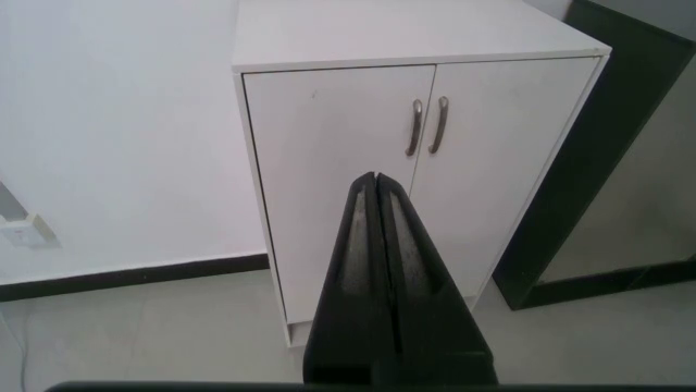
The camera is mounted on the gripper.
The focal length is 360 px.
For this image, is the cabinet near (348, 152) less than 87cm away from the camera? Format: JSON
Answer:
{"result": true}
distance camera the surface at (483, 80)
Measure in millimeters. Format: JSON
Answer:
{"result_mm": 508}
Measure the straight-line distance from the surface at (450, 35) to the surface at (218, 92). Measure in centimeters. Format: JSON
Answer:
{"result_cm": 48.5}
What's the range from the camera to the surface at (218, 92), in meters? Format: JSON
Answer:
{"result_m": 0.755}
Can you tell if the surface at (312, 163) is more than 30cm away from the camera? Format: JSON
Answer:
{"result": true}
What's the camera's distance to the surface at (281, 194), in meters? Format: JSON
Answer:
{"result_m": 0.571}
